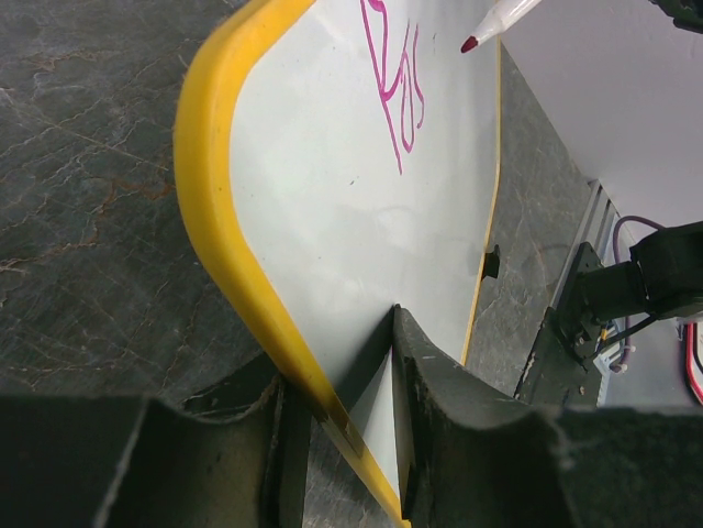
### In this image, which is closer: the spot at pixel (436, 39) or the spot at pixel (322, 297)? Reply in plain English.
Going with the spot at pixel (322, 297).

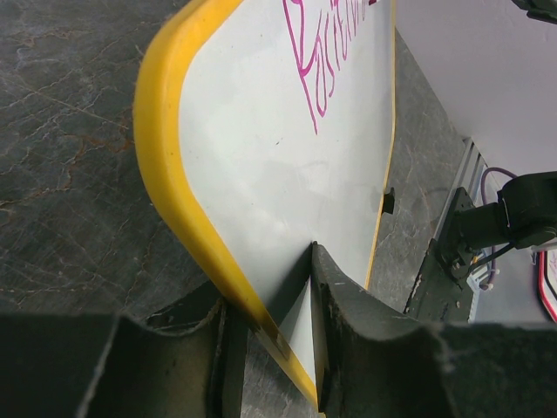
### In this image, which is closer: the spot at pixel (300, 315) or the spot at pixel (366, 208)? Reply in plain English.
Going with the spot at pixel (300, 315).

